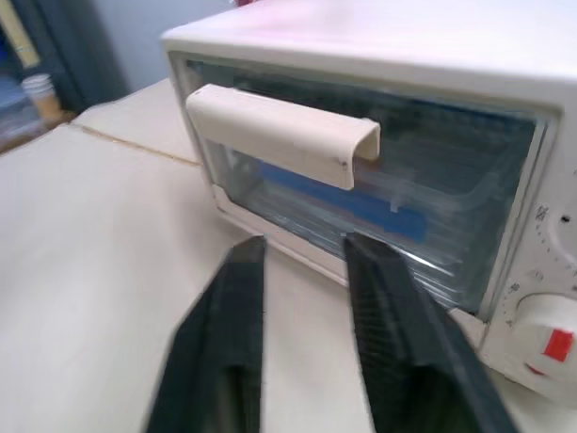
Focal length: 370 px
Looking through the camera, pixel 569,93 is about 0.12 m away.
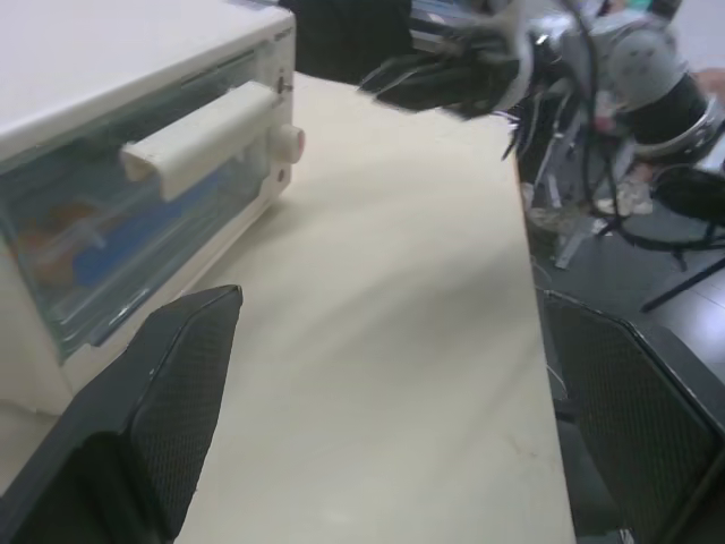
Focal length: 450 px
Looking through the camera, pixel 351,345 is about 0.35 m away.
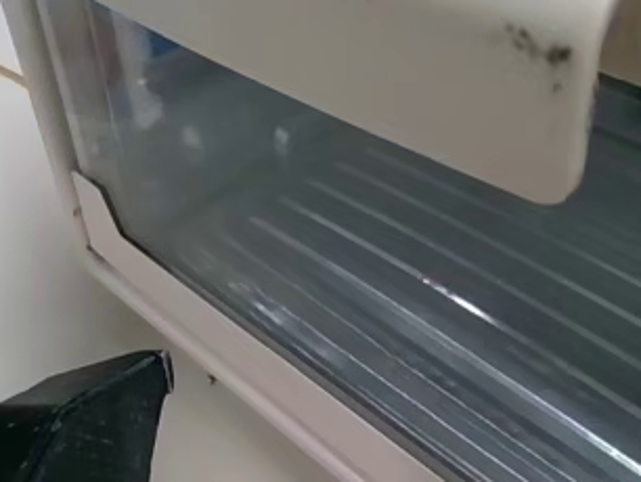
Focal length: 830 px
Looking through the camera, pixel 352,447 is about 0.20 m away.
